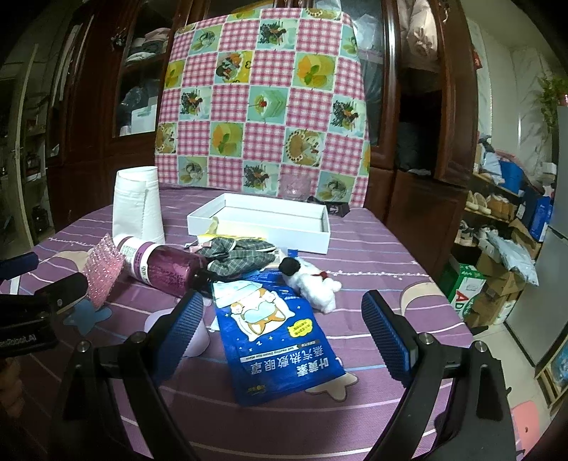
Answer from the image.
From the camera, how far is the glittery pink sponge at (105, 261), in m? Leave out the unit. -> 0.204
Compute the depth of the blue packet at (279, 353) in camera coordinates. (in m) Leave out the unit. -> 0.172
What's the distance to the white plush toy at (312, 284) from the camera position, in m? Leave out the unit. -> 0.227
